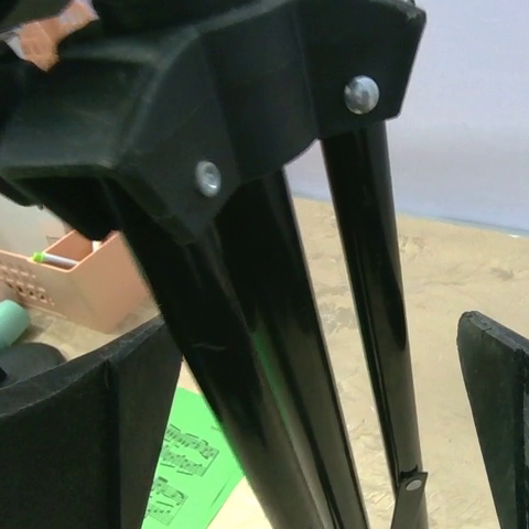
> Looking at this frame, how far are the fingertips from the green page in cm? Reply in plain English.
Roughly 28 cm.
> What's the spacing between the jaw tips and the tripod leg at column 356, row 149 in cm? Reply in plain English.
It measures 7 cm.
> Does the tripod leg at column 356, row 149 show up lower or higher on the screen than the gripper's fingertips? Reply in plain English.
The tripod leg at column 356, row 149 is higher in the image.
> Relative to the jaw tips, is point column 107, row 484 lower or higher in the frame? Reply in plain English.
In the frame, point column 107, row 484 appears lower than the jaw tips.
